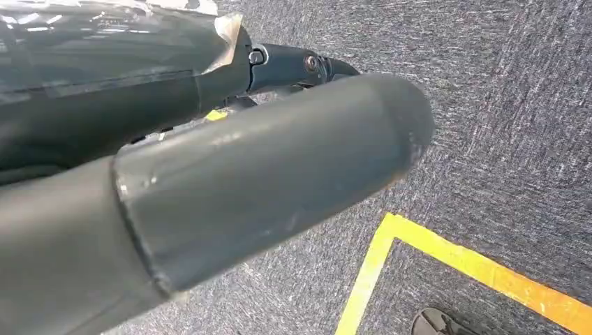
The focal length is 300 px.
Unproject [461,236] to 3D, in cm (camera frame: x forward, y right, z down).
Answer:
(28.5, 15.3, 6.5)

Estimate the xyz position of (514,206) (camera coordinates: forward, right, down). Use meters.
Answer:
(0.262, 0.188, 0.033)

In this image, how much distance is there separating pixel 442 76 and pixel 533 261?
19.3 cm

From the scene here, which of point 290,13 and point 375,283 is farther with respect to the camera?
point 290,13

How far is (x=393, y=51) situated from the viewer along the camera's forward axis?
350 mm

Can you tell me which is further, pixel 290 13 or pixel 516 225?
pixel 290 13

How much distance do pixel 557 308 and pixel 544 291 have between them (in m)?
0.014

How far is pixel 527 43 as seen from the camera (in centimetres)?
27.0

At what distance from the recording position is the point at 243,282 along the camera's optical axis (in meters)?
0.454

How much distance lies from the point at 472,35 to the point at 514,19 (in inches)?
1.40

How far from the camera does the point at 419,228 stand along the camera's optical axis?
1.017 ft

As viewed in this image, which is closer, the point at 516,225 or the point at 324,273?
the point at 516,225

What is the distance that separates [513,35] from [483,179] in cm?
13.7

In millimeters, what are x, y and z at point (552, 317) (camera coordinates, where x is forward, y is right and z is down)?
(237, 202, 119)

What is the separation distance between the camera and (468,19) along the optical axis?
0.992 feet

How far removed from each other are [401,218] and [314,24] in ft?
0.970

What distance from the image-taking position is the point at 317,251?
379 mm

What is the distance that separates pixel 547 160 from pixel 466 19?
0.160 m

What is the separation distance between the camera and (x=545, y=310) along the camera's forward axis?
0.789 feet

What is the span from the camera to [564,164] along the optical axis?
24.4cm

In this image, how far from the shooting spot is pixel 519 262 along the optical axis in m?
0.255
